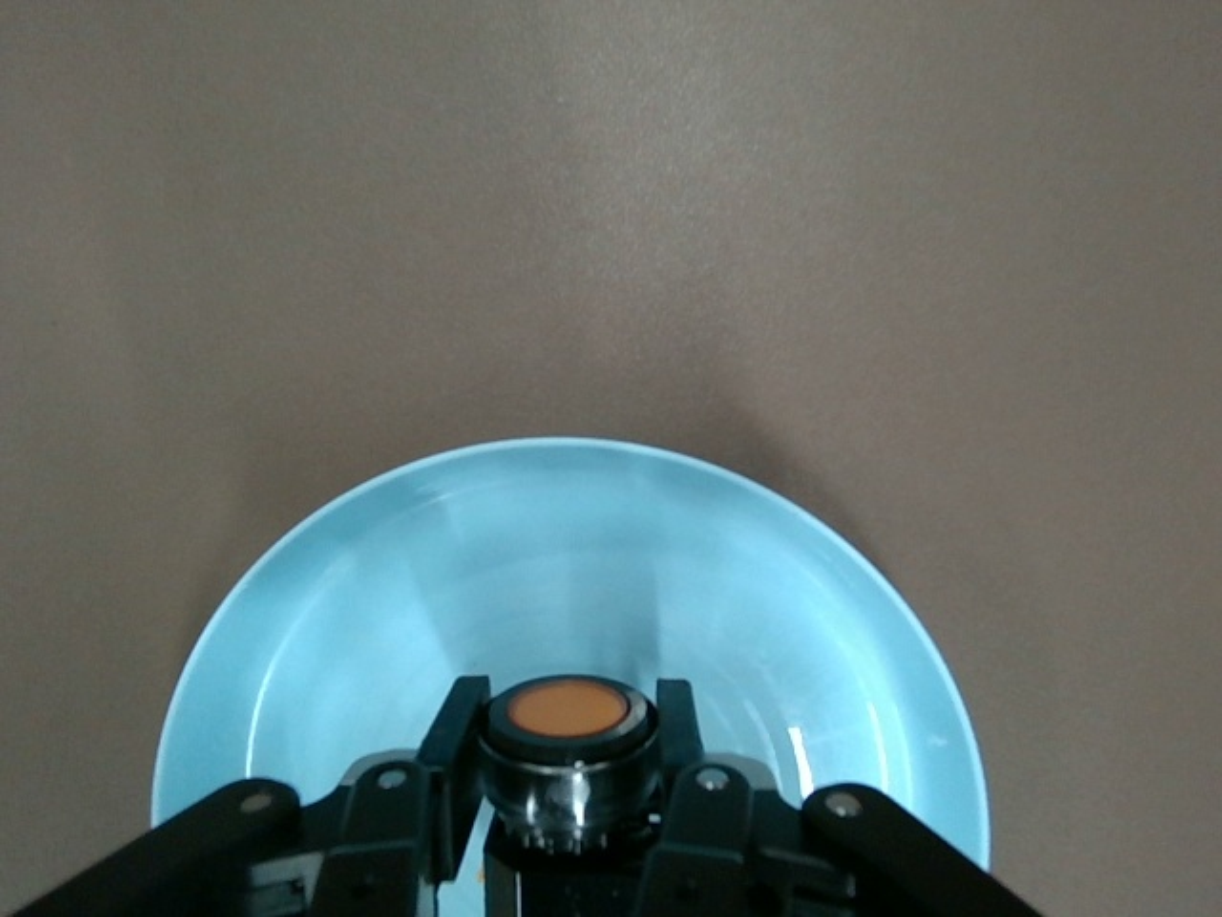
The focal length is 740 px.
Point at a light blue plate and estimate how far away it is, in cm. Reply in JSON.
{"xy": [510, 562], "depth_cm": 17.5}
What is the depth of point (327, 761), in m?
0.181
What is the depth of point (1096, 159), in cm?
16.6
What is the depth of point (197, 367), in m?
0.175
